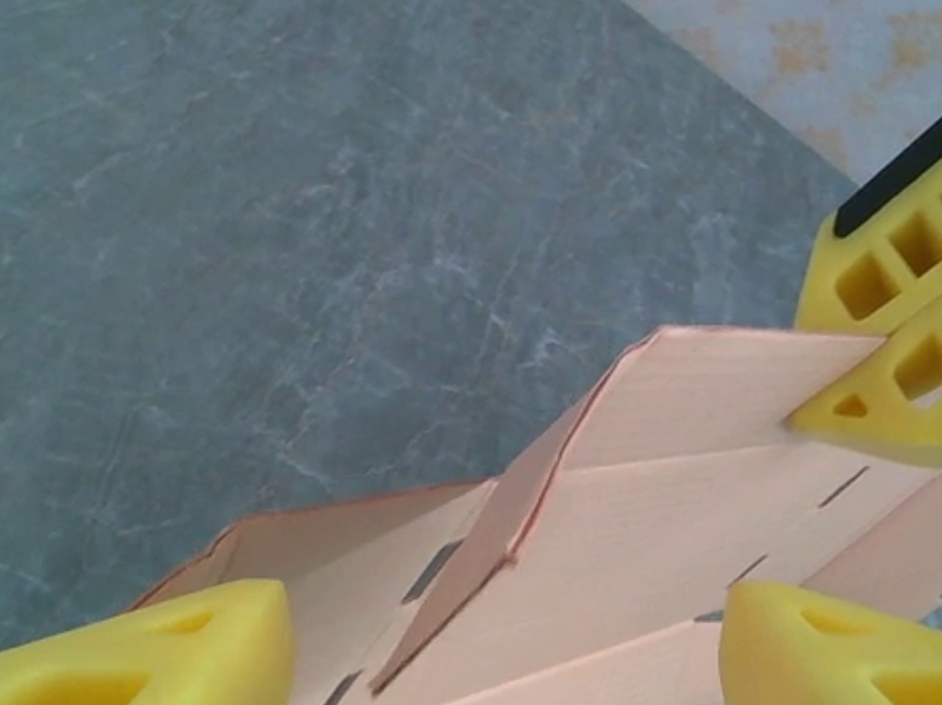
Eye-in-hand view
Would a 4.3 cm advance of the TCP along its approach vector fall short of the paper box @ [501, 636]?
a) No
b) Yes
b)
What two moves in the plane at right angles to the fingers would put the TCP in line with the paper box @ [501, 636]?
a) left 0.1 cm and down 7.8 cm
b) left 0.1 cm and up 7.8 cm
a)
